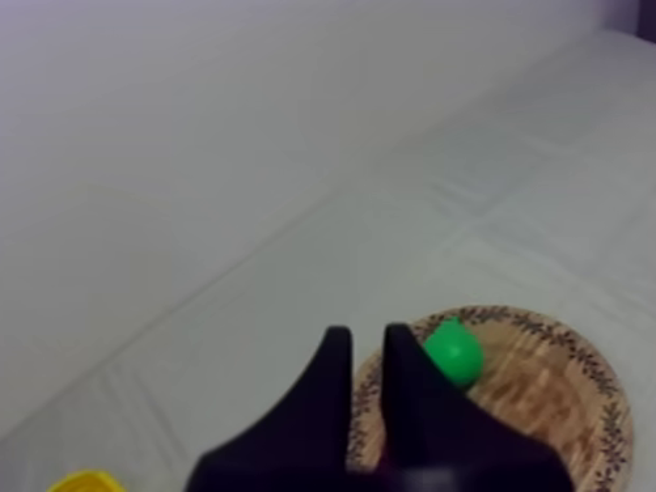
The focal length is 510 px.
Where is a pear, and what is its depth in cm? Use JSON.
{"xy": [456, 352], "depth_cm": 54.3}
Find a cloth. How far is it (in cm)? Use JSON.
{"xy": [249, 302], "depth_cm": 73.1}
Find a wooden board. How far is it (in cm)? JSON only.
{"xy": [541, 394], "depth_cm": 54.4}
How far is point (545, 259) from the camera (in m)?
0.675
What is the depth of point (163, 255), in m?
0.704
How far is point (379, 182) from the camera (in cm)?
86.6
